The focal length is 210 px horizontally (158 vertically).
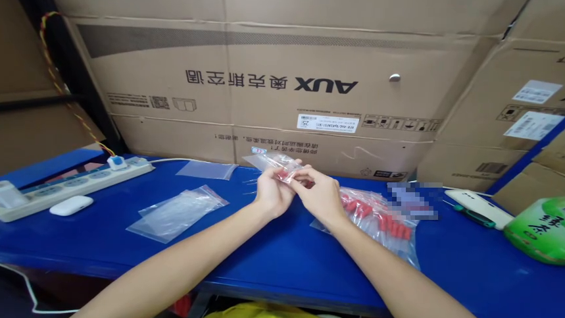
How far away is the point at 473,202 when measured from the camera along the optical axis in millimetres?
553

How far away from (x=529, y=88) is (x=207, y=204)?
0.750 m

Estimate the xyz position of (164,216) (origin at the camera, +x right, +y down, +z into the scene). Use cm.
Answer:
(-23.6, 15.3, 41.9)

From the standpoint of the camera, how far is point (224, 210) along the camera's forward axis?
45.6cm

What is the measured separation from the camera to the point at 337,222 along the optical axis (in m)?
0.335

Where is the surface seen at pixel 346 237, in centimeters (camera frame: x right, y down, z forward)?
(10.0, 16.1, 32.2)

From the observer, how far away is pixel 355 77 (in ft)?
1.469

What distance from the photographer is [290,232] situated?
0.395 meters

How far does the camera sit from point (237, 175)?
1.961 feet

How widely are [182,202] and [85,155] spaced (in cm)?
39.0

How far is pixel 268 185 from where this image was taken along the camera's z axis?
1.259 ft

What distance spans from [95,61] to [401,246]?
0.846 m

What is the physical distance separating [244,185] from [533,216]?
1.957 ft

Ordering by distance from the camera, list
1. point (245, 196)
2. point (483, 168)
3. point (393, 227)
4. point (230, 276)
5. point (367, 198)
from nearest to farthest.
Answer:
point (230, 276), point (393, 227), point (367, 198), point (245, 196), point (483, 168)

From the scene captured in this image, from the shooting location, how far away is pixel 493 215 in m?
0.504

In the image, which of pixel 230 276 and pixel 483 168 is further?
pixel 483 168

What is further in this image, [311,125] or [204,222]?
[311,125]

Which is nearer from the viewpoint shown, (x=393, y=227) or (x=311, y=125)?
(x=393, y=227)

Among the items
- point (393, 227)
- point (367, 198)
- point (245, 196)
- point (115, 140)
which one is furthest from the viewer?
point (115, 140)

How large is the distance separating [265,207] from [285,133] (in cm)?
28.3

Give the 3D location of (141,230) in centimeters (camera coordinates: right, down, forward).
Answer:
(-26.3, 17.6, 38.8)

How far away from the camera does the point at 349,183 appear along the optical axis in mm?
622

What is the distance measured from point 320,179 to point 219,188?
0.916 ft
